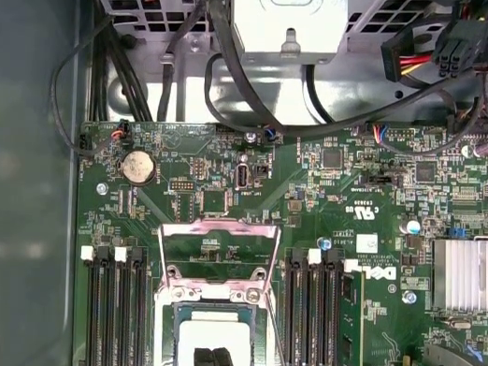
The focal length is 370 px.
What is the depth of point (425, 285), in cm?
22.8
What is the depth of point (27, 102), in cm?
17.8
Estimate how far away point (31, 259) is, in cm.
18.6
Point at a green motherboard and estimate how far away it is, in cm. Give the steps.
Location: (356, 211)
Edge pixels: (75, 267), (432, 277)
Span in pixels = sqrt((432 - 75)^2 + (277 - 267)^2) = 357 px
True span ≈ 22.5 cm
Distance from the camera = focal length * true span / span in pixels = 370 * 22.5 / 357 = 23.3 cm
